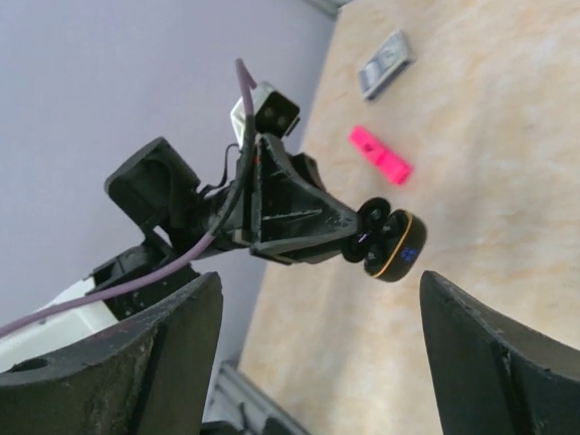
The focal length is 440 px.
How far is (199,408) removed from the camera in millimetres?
123

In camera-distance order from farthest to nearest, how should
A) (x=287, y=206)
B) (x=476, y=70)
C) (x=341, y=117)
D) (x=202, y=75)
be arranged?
(x=202, y=75)
(x=341, y=117)
(x=476, y=70)
(x=287, y=206)

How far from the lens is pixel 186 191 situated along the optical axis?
39.8 cm

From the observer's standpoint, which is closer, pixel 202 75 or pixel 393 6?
pixel 393 6

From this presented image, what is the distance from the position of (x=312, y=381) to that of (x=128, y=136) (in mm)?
474

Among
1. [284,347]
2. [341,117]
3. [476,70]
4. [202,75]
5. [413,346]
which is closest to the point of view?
[413,346]

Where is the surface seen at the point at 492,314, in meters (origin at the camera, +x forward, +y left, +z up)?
(0.100, -0.049, -0.023)

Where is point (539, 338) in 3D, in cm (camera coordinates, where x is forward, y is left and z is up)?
(8.6, -5.2, -2.5)

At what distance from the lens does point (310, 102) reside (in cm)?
86.8

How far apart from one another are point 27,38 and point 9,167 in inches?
7.28

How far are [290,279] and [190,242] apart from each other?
31.8 cm

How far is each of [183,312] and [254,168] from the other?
26.7 cm

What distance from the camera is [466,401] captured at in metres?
0.095

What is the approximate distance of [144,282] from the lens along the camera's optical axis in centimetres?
38.4

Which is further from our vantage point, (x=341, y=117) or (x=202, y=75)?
(x=202, y=75)

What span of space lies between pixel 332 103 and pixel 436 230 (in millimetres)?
368

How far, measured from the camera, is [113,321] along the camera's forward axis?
1.266 feet

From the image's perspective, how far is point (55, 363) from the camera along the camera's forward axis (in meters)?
0.078

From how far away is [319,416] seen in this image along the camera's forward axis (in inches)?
21.76

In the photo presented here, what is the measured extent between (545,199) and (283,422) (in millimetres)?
444

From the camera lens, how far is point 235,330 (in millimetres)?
818

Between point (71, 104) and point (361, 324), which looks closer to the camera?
point (361, 324)

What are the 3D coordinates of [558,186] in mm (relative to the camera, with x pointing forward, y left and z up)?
(364, -239, 28)
